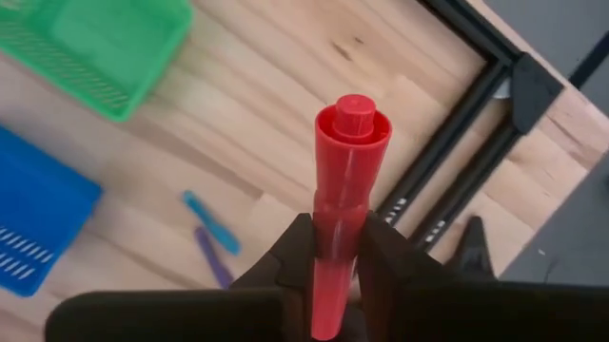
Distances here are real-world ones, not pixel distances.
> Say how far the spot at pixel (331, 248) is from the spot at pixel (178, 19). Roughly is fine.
~29cm
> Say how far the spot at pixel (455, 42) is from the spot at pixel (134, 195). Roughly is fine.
~37cm
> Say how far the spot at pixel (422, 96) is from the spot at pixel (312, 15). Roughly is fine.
~14cm
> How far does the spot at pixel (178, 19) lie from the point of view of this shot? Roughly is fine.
Its depth is about 29cm.
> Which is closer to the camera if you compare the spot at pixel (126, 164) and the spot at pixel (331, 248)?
Should be the spot at pixel (331, 248).
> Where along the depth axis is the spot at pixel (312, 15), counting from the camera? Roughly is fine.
Its depth is about 30cm.
